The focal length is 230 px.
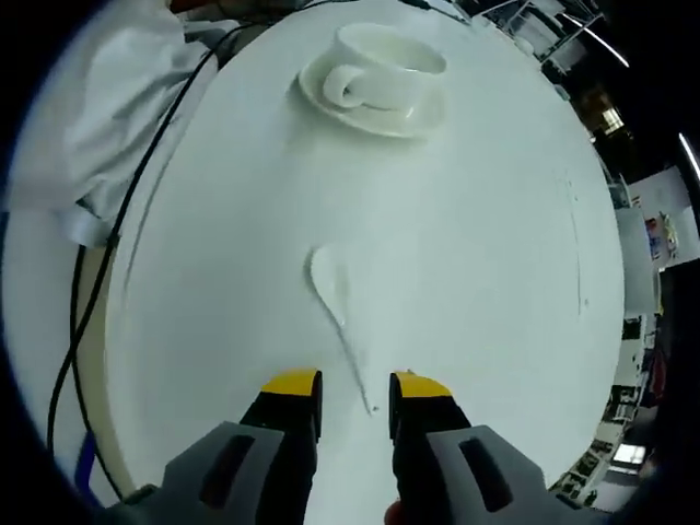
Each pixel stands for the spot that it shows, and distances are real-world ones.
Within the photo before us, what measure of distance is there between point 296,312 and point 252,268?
0.044 m

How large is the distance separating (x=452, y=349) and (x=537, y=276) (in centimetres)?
15.7

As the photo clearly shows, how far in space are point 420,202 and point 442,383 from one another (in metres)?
0.157

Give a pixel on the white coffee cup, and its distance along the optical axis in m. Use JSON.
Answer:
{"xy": [391, 68], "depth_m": 0.119}

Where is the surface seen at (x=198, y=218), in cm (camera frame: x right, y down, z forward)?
(-11.8, -3.5, 14.4)

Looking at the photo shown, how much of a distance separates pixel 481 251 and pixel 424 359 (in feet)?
0.373

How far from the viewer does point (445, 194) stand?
19.7cm

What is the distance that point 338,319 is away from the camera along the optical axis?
158 mm

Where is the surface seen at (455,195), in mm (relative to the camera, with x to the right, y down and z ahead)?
(96, -66, 200)

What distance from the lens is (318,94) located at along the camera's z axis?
16.4 centimetres

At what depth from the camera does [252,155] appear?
16.1cm

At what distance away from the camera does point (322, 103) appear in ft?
0.526

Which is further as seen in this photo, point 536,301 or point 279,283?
point 536,301

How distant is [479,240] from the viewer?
19.8cm

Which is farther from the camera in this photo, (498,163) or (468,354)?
(498,163)

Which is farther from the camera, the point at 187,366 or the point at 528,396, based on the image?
the point at 528,396

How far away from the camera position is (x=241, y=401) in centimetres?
13.2

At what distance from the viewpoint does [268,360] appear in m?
0.142

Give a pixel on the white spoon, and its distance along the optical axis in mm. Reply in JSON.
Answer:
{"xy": [336, 317], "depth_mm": 158}
